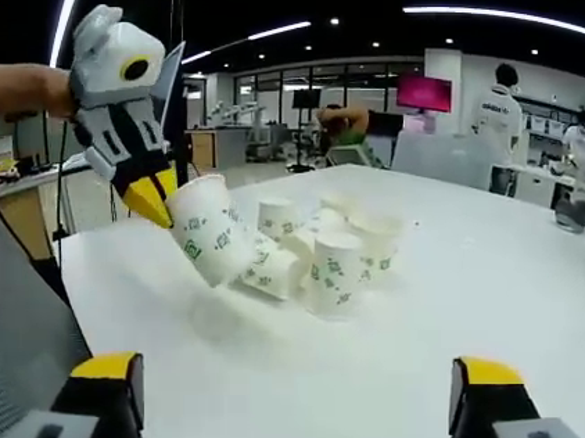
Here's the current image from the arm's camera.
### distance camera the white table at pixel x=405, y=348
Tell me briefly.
Roughly 0.257 m from the viewpoint.

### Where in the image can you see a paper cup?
x=207, y=228

